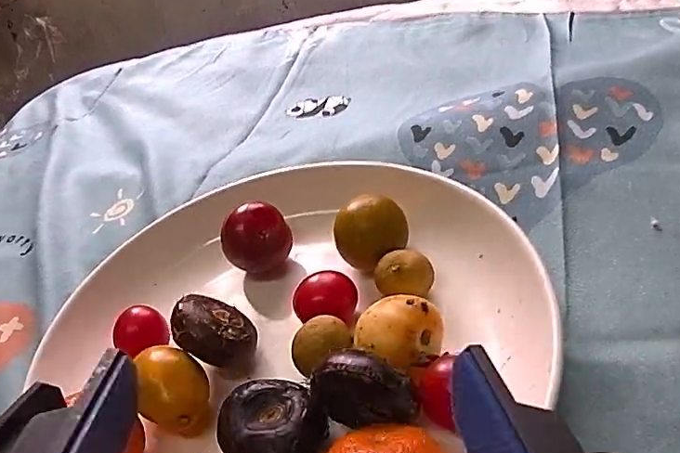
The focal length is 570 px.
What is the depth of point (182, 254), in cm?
33.7
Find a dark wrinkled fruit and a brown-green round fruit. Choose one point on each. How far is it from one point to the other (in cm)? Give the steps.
Dark wrinkled fruit: at (355, 386), depth ≈ 20.2 cm
Brown-green round fruit: at (371, 227), depth ≈ 28.2 cm
Difference across the image ≈ 5.8 cm
Depth difference = 28.2 − 20.2 = 8.0 cm
Straight-line distance = √(difference across the image² + depth difference²) = √(5.8² + 8.0²) = 9.9 cm
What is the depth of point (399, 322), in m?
0.225
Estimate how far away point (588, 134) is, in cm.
30.5
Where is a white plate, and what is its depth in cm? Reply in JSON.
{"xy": [494, 294], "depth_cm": 25.3}
